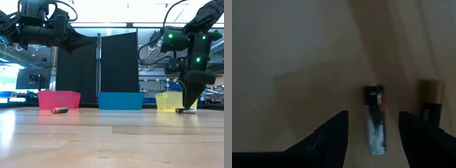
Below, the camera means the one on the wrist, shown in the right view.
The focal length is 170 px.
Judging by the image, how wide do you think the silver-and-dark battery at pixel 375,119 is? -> 1.3 cm
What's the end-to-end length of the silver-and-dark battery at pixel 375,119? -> 5.0 cm
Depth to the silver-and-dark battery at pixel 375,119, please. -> 11.9 cm
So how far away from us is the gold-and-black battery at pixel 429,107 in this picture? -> 12.2 cm
